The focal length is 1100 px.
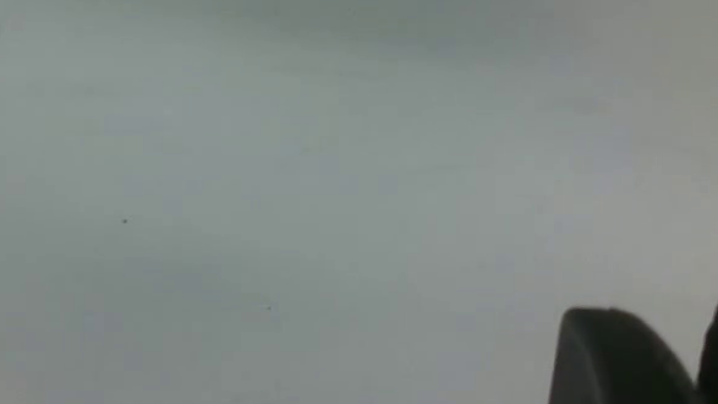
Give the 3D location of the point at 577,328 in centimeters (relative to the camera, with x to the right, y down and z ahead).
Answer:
(2.2, 1.3, 11.5)

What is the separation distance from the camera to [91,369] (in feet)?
0.744

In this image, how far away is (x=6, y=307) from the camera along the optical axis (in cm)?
22.8

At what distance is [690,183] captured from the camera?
334 mm

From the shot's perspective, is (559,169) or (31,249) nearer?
(31,249)

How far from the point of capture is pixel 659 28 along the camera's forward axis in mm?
383

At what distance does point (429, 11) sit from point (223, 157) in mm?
101

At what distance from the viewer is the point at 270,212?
0.271 metres

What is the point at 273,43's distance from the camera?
0.310 meters

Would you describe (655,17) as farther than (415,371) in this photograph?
Yes

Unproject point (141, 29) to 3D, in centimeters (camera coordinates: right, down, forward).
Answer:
(-5.9, -4.7, 29.5)

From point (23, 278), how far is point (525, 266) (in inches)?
5.01

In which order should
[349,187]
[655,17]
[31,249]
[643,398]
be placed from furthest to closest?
[655,17] → [349,187] → [31,249] → [643,398]

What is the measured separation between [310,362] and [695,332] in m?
0.107

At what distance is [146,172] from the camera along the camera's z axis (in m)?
0.265

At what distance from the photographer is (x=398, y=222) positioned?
0.931 feet

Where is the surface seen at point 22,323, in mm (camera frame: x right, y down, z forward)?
(-70, 26, 227)

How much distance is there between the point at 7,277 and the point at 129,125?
0.182ft

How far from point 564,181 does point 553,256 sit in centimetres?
2.9

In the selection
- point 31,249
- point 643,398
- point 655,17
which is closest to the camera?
point 643,398

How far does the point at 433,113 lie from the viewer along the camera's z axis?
0.315 m

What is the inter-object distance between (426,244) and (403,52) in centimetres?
7.2

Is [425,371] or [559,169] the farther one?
[559,169]
